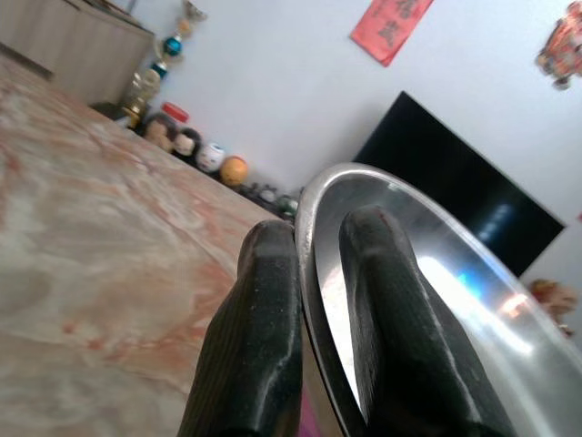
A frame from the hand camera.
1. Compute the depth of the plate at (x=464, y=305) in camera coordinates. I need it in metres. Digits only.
0.214
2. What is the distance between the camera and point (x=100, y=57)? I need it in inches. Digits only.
38.5
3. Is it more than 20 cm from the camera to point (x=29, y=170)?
yes
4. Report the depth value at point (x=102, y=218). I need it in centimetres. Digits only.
44.5
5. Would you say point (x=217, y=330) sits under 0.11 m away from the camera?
yes
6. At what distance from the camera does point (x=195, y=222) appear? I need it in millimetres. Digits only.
591
